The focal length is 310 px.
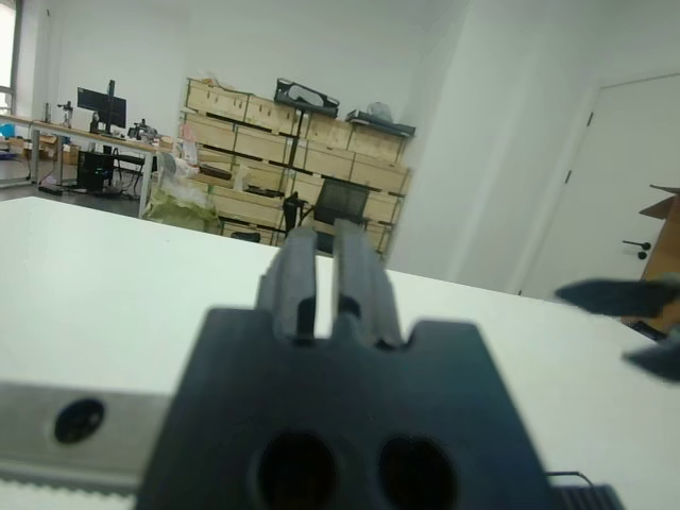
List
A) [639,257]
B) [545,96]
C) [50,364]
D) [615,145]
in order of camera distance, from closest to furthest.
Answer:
[50,364] < [639,257] < [615,145] < [545,96]

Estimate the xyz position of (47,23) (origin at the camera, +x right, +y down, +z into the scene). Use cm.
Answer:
(-301.3, -253.6, 323.7)

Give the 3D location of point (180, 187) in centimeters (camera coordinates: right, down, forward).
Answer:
(-110.1, -52.8, 239.4)

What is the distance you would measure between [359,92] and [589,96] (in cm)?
195.0

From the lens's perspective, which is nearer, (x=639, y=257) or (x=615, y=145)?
(x=639, y=257)

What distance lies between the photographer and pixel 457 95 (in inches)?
100.49

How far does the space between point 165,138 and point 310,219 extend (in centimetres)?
195.6

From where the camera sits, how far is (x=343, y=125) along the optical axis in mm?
2995

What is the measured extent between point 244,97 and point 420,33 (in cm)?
187.8

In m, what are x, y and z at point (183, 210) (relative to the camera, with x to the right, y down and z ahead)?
(-1.031, -0.335, 2.293)

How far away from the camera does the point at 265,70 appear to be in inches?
125.06

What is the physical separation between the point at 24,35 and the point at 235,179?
297.9 cm

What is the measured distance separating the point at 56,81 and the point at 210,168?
2.276 metres

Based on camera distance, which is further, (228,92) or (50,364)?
(228,92)

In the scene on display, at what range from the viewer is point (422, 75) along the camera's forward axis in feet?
9.864

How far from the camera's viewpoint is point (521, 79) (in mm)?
2497

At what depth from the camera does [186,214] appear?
2.310 metres

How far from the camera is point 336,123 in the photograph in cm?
298.4

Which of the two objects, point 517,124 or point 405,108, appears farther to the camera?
point 405,108

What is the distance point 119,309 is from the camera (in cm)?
32.7

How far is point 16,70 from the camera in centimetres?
332.3

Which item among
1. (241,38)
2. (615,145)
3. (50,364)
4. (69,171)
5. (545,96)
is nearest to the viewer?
(50,364)

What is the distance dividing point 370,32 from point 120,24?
2.648 meters
